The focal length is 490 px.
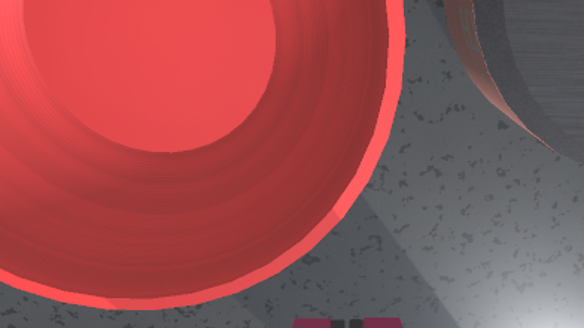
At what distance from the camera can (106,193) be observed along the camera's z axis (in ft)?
0.424

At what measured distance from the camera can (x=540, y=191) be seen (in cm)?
13.3

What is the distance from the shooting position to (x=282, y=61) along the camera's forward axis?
0.121 m

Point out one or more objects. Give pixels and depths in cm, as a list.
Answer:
- bowl [127,85]: 12.7 cm

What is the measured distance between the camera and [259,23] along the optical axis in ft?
0.393

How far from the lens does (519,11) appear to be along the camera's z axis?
0.085m

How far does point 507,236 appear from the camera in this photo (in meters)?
0.139

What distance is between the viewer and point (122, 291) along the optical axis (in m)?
0.114

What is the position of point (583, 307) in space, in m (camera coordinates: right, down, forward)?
(0.091, 0.045, 0.146)

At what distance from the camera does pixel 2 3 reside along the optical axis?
12.1cm
